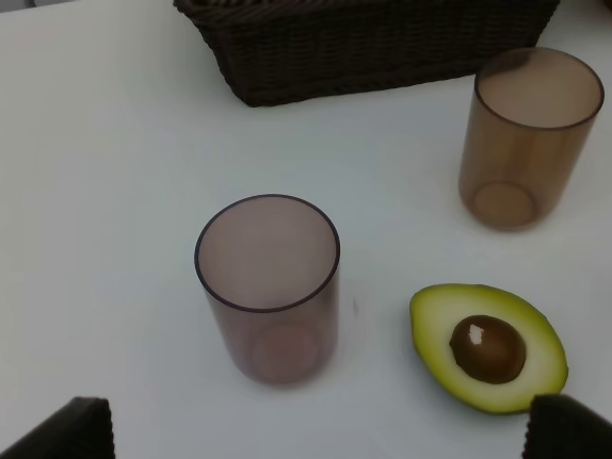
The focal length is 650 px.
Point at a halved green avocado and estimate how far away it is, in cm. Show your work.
Pixel: (489, 346)
Edge pixels: (417, 349), (563, 349)
Size in the image = 563 - 417 = 146 px
Actual size ≈ 7.6 cm
Distance = focal length × actual size / size in the image = 650 × 7.6 / 146 = 33.8 cm
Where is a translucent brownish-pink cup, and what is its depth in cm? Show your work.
Pixel: (267, 252)
Edge pixels: (267, 195), (267, 382)
Size in the image = 382 - 195 = 187 px
Actual size ≈ 10.9 cm
Distance = focal length × actual size / size in the image = 650 × 10.9 / 187 = 37.9 cm
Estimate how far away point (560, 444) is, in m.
0.103
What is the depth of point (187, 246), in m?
0.447
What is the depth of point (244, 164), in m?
0.488
